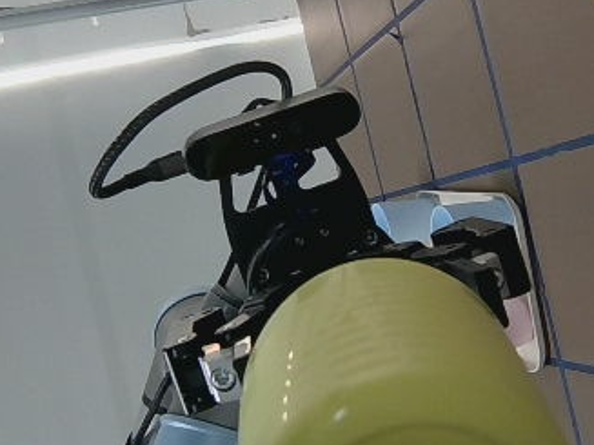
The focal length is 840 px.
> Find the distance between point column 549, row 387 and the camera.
100.3 centimeters
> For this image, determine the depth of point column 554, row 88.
83.8 centimeters
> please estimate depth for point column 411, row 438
13.7 centimeters
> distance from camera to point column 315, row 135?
38.5 centimeters
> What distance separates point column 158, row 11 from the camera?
172.5 centimeters
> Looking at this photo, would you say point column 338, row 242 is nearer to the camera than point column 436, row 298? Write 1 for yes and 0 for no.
0
